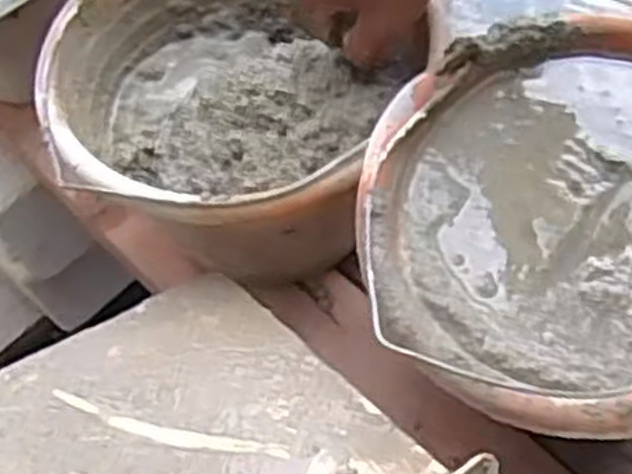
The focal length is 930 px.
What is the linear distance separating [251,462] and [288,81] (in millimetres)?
246

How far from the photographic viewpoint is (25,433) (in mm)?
461

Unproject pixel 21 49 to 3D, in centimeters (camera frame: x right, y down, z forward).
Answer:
(-22.2, -14.3, 70.8)

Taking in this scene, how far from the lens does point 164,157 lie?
0.602 m

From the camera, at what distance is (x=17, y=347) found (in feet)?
3.183

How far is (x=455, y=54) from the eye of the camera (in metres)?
0.527

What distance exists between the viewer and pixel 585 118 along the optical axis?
535 millimetres

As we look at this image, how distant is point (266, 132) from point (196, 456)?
8.06 inches

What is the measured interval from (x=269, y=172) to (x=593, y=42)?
21.3 cm

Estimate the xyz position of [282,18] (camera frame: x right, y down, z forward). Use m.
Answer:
(-0.025, -0.164, 0.689)

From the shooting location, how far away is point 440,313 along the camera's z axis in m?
0.479

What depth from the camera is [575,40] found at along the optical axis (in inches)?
21.65

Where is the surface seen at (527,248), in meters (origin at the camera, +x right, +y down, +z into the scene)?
(0.116, 0.006, 0.502)

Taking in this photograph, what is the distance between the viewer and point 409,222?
1.666 feet

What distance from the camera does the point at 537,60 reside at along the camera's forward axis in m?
0.548

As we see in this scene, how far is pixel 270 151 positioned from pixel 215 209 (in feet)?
0.224
